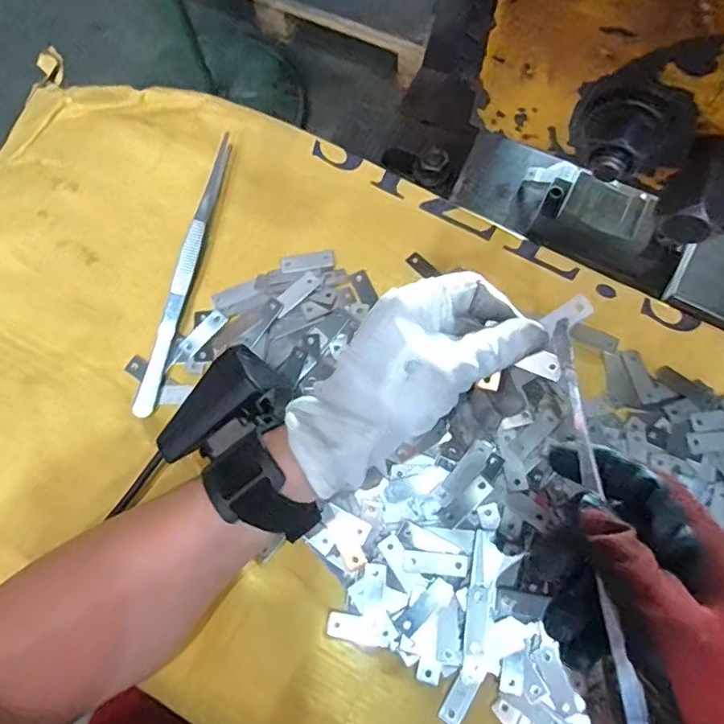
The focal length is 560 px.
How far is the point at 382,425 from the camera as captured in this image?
0.257 m

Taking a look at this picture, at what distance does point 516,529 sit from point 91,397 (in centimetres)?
26.5

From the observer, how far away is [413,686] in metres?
0.300

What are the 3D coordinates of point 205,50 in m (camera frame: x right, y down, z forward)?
(-0.336, -0.669, 1.201)

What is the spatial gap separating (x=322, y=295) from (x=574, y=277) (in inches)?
6.41

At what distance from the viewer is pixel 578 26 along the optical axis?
0.557 feet

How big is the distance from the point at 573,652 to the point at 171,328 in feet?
0.941

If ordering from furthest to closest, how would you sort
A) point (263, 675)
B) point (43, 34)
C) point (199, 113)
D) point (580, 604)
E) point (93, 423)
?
point (43, 34) > point (199, 113) > point (93, 423) > point (263, 675) > point (580, 604)

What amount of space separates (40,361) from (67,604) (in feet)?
0.514

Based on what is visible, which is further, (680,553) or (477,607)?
(477,607)

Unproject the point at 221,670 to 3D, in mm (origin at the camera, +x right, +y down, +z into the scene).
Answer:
(-76, 167, 303)

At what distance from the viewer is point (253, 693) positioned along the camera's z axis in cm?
29.7

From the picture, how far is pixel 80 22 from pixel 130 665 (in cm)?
148.9

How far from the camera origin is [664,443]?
0.329m

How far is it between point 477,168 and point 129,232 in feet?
0.772

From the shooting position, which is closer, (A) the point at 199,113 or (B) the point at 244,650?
(B) the point at 244,650

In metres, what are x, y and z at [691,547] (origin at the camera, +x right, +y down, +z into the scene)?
(0.139, 0.078, 0.235)

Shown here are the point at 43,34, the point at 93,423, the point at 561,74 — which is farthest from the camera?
the point at 43,34

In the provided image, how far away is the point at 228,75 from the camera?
47.86 inches

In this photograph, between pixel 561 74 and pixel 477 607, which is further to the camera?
pixel 477 607

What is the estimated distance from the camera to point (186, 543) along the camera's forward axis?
26.5cm

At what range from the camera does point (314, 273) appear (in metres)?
0.366

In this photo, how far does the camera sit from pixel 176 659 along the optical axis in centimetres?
30.7
